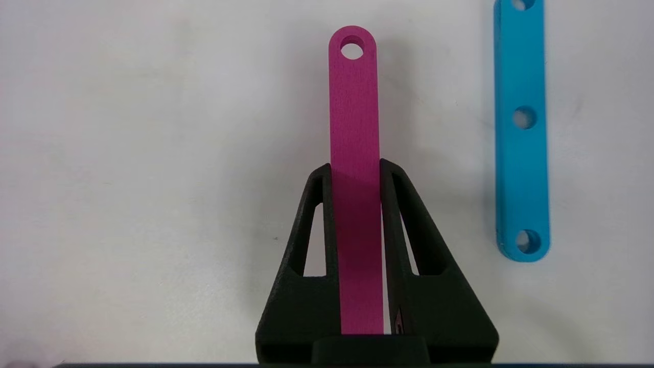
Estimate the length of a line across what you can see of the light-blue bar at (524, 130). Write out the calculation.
Actual size ≈ 2.0 cm
Edge pixels: (495, 131), (547, 130)
Size in pixels = √((547 - 495)² + (131 - 130)²) = 52 px
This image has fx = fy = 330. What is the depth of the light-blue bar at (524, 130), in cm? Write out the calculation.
Depth = focal length × actual size / size in pixels = 330 × 2.0 / 52 = 12.7 cm
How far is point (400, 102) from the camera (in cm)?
14.7
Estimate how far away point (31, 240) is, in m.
0.147
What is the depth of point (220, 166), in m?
0.147
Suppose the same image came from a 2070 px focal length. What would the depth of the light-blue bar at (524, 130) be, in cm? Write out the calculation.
Depth = focal length × actual size / size in pixels = 2070 × 2.0 / 52 = 79.6 cm
